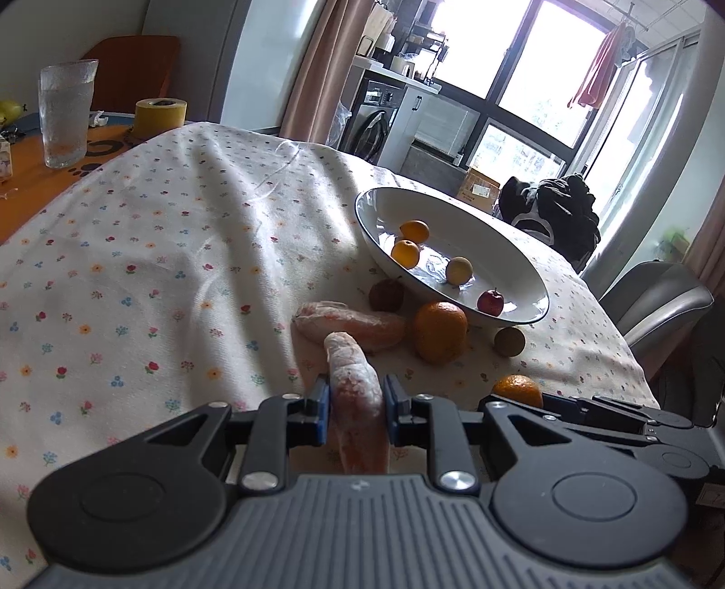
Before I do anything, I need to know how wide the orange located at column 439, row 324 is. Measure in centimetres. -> 3.5 cm
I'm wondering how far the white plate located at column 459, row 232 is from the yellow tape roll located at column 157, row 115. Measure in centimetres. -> 42.5 cm
